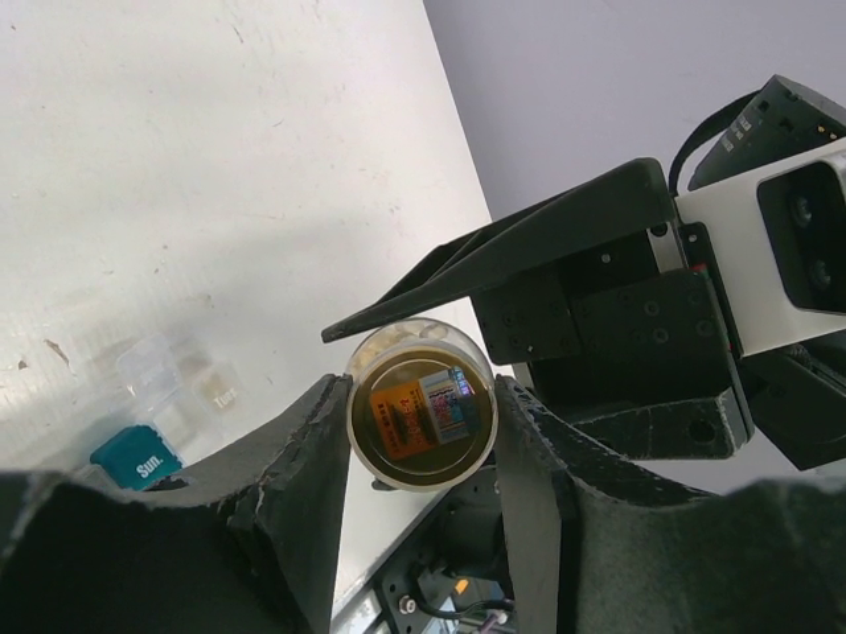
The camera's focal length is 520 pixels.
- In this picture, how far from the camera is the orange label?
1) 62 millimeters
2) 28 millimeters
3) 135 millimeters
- 3
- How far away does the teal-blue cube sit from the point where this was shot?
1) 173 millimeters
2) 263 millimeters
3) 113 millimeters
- 2
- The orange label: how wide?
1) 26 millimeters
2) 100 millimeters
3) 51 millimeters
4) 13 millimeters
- 4
